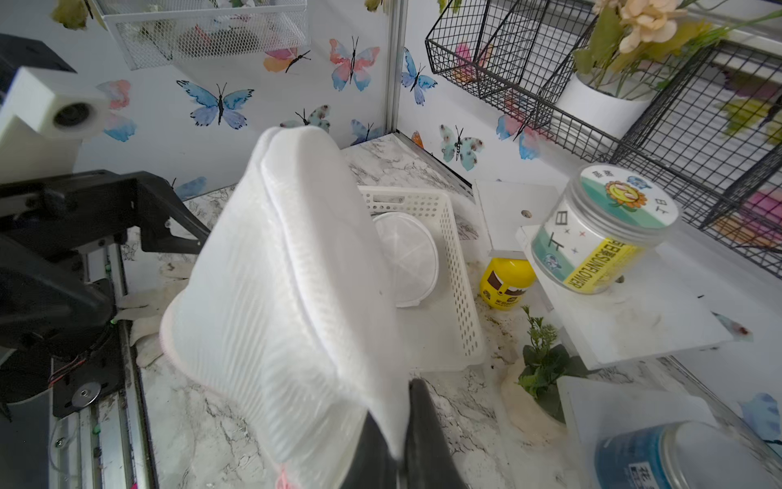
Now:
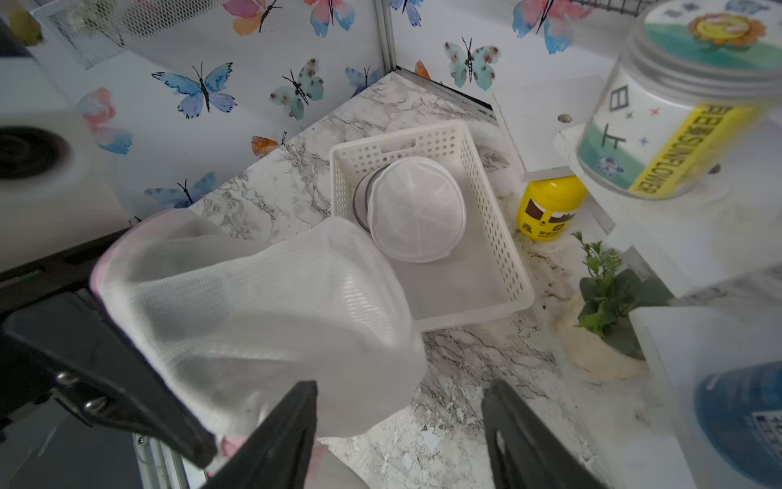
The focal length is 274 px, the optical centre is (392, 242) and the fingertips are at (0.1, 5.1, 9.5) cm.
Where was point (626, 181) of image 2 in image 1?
[562, 275]
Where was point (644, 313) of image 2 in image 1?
[567, 380]
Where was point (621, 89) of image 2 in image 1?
[563, 212]
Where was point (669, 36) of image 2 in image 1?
[593, 189]
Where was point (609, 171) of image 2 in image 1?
[552, 265]
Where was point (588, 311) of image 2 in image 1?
[527, 373]
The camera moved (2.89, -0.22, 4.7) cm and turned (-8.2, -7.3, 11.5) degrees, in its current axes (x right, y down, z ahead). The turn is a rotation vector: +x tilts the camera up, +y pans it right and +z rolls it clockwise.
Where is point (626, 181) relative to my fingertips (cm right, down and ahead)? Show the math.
In image 1: (562, 275)
Lens distortion: small, but non-square pixels can throw off triangulation
Depth ≈ 19.7 cm
Right of the camera ≈ 16.8 cm
Down from the camera ≈ -4.1 cm
From the fingertips = (right, down, depth) - fingertips = (16.8, -4.1, 19.7) - (0.1, 5.1, 9.5) = (16.7, -9.2, 10.2) cm
Between the fingers? no
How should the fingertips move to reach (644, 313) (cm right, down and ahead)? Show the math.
In image 1: (567, 380)
Lens distortion: small, but non-square pixels can throw off triangulation
Depth ≈ 22.8 cm
Right of the camera ≈ 21.0 cm
Down from the camera ≈ 5.5 cm
From the fingertips = (right, down, depth) - fingertips = (21.0, 5.5, 22.8) - (0.1, 5.1, 9.5) = (20.9, 0.4, 13.3) cm
Between the fingers? no
